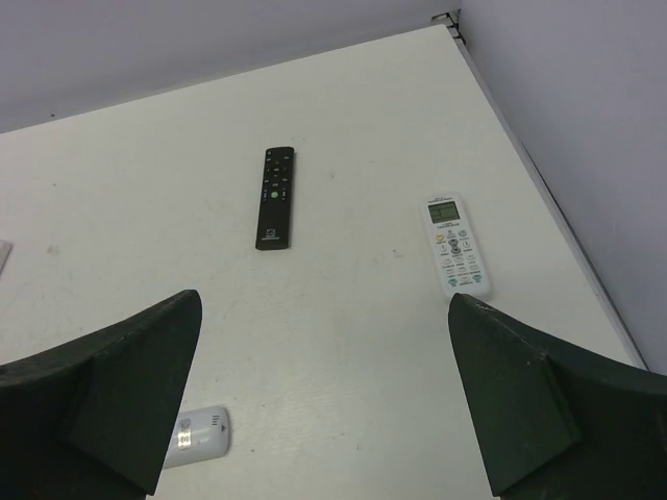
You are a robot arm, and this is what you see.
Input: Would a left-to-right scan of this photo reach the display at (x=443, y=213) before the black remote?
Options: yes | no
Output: no
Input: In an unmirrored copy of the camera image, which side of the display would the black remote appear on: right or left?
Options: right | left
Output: left
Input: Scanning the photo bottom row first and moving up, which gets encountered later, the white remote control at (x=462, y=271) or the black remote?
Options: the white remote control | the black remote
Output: the black remote
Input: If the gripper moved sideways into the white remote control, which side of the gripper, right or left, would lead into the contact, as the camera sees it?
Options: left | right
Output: right
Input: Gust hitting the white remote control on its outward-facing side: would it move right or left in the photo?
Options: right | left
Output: left
